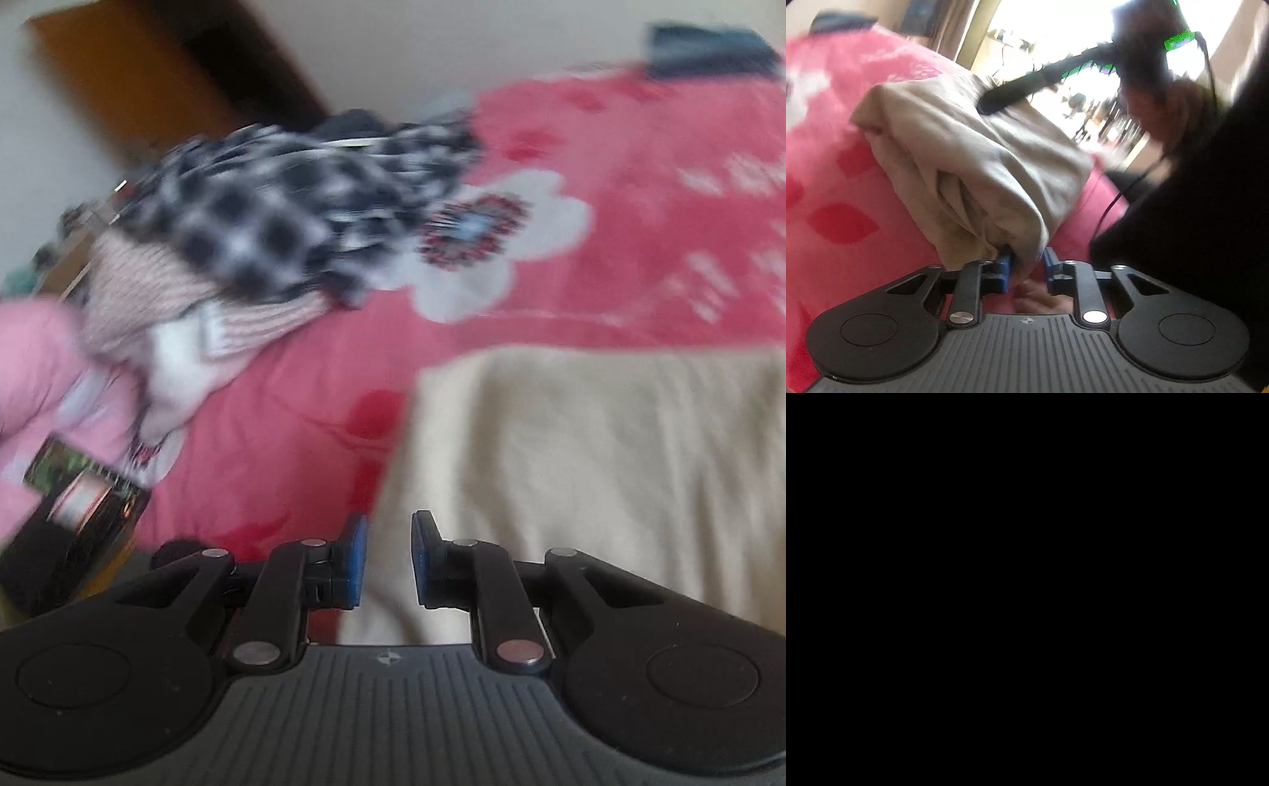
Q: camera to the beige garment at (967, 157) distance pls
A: 133 mm
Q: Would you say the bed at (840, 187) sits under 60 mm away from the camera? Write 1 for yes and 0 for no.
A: 0
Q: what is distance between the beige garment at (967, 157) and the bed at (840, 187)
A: 114 mm
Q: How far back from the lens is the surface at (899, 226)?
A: 146 mm
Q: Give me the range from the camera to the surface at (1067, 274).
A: 103 mm
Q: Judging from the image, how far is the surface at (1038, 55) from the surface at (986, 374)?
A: 2078 mm
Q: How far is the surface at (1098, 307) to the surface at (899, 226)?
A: 142 mm
